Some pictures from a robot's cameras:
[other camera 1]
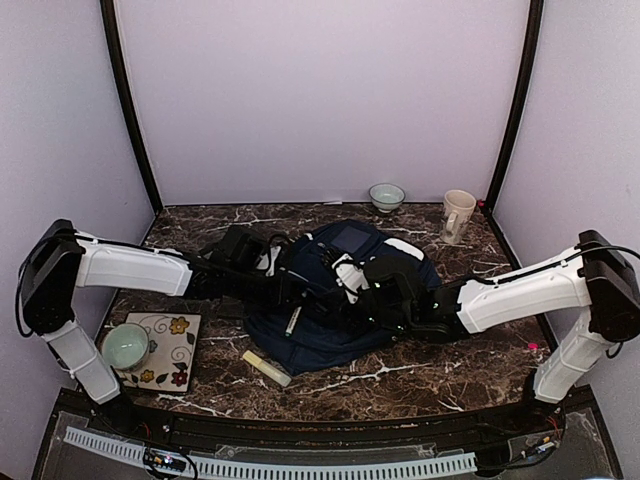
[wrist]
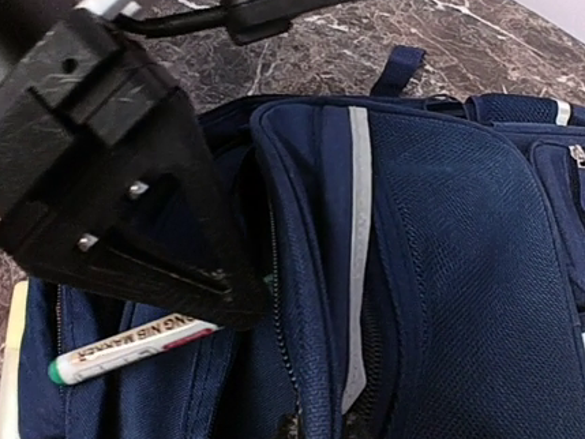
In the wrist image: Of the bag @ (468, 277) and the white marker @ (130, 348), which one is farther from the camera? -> the bag
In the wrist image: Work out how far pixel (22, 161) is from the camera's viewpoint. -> 8.7 cm
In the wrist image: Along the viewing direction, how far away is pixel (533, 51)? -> 40.7 cm
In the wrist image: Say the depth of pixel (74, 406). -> 15.2 cm
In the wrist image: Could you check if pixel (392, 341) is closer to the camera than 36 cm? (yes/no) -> yes
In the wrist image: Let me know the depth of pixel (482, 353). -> 16.3 cm
